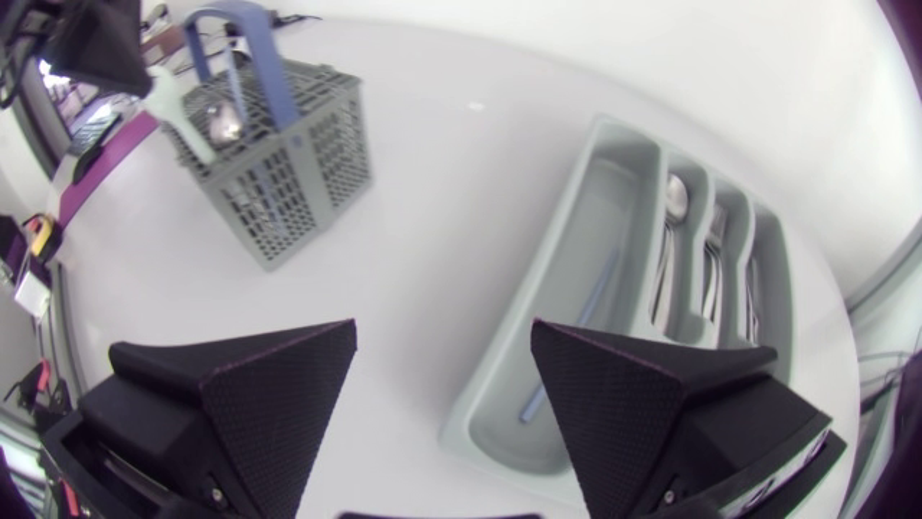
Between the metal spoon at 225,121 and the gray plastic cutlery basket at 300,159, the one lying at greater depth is the gray plastic cutlery basket.
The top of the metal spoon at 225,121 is 145 mm above the table.
